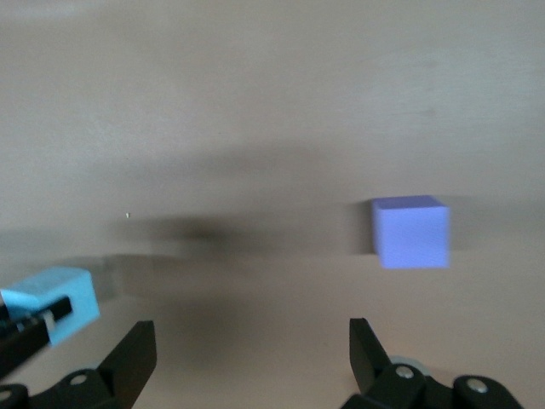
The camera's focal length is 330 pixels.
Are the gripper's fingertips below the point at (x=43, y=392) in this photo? No.
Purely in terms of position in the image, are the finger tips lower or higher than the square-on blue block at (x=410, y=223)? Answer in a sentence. In the image, the finger tips appear lower than the square-on blue block at (x=410, y=223).
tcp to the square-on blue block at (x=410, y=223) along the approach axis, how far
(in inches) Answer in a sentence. In the gripper's forward direction, the gap from the tips to the square-on blue block at (x=410, y=223) measures 6 inches.
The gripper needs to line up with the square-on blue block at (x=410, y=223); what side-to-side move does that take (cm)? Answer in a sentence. Relative to the jaws, the side-to-side position of the square-on blue block at (x=410, y=223) is 14 centimetres right.
